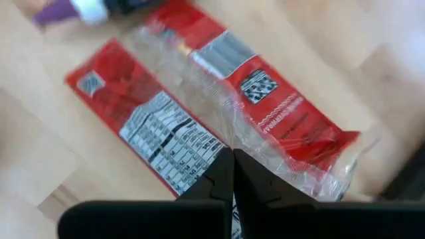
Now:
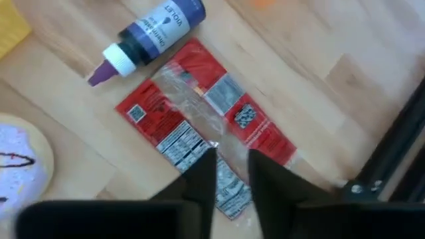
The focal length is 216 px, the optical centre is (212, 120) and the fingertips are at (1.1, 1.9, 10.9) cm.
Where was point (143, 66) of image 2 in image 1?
[121, 15]
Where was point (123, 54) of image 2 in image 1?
out of view
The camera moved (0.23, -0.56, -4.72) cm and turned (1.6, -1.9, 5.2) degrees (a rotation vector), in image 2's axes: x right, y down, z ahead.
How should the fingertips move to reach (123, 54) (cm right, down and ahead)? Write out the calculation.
Same point in image 1: out of view, so can't triangulate
Depth ≈ 18.1 cm
Right of the camera = (x - centre x) * depth / focal length = (123 - 212) * 18.1 / 216 = -7.5 cm
Down from the camera = (y - centre y) * depth / focal length = (54 - 120) * 18.1 / 216 = -5.5 cm
From the fingertips = (right, down, depth) - fingertips = (-7.5, -5.5, 18.1) - (1.1, 1.9, 10.9) = (-8.6, -7.4, 7.2) cm
If I closed now, would that point be between the fingertips? no
